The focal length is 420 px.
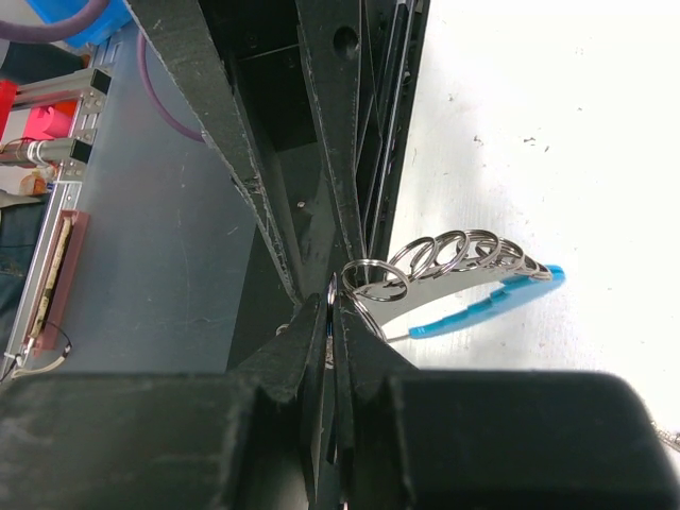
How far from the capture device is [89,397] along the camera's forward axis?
0.032 m

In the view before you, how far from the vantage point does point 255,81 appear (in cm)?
14.6

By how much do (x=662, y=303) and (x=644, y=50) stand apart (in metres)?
0.195

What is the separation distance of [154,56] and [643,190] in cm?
65.2

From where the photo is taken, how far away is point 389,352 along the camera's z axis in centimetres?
9.2

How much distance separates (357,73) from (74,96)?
0.752 metres

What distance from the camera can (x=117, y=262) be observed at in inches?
22.14

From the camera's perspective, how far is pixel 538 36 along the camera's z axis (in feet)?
1.181

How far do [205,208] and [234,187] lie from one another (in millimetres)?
48

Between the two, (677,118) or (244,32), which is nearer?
(244,32)

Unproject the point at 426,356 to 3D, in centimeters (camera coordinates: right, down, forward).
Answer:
(7.3, 8.5, 34.6)

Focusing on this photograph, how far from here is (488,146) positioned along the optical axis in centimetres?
36.0

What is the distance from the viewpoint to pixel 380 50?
0.421m

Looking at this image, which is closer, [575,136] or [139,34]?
[575,136]

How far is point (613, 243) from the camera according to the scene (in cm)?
30.0

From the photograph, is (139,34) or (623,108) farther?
(139,34)

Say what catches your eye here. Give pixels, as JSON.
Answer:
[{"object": "end ring", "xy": [367, 278]}]

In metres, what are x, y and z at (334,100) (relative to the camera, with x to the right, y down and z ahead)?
(-0.001, -0.048, 0.131)
